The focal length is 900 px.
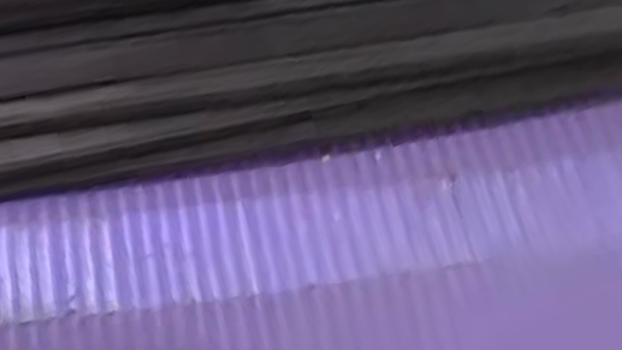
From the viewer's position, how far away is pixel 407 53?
1.483 ft

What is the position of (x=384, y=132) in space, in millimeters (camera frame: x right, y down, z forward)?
(38, -22, 467)

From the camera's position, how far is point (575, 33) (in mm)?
466

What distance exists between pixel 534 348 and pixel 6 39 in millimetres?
292

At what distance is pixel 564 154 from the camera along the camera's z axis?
475 mm

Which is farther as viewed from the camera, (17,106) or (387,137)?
(387,137)

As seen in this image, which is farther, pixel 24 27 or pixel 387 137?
pixel 387 137

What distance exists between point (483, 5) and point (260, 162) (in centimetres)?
13.8

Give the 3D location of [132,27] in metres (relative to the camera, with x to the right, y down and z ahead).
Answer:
(-0.087, -0.072, 0.432)

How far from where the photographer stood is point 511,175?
1.536 feet

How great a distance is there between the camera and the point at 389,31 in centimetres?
44.9

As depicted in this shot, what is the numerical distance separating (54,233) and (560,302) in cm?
24.6

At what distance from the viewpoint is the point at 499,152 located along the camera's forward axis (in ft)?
1.549

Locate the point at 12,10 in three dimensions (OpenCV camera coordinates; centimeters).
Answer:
(-14.3, -7.9, 42.2)

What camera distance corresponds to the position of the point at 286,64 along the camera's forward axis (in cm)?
44.0

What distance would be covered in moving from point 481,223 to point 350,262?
70mm

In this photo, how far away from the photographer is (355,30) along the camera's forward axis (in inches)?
17.59

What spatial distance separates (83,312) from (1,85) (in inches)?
4.49

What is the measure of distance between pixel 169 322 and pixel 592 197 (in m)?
0.222

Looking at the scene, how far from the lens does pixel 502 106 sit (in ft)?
1.556
